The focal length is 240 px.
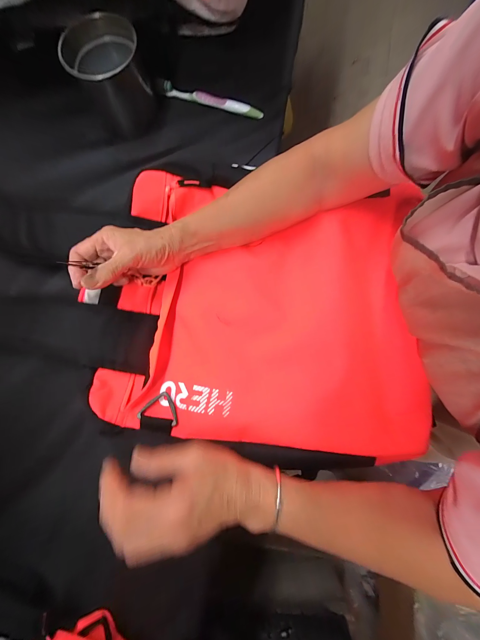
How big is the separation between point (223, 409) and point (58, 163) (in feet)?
1.548

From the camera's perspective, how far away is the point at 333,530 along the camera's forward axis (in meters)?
0.225

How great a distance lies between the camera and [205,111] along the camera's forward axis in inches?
16.11

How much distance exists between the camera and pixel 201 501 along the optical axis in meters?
0.204

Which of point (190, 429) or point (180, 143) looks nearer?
point (190, 429)

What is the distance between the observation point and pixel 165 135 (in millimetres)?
407

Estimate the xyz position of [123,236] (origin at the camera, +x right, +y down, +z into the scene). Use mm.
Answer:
(-138, -98, 285)

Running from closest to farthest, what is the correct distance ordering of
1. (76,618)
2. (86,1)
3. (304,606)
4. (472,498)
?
(472,498), (76,618), (86,1), (304,606)

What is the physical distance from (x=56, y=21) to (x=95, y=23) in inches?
4.34

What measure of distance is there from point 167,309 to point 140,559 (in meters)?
0.253

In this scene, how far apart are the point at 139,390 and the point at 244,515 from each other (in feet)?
0.609

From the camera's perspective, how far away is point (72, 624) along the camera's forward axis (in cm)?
28.0

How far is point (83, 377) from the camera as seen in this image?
322 mm

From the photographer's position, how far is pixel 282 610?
0.563 metres

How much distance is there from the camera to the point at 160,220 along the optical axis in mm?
352

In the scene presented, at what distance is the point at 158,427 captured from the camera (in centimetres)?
29.9

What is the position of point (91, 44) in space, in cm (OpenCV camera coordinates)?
(-21.8, -40.5, 35.6)

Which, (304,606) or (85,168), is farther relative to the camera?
(304,606)

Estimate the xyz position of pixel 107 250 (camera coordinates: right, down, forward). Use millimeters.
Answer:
(-163, -85, 299)

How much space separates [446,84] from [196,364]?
360 mm

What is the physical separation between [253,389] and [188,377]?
88 millimetres

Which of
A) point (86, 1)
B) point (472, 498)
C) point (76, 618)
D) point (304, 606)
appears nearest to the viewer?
point (472, 498)

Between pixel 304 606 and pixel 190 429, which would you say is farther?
pixel 304 606
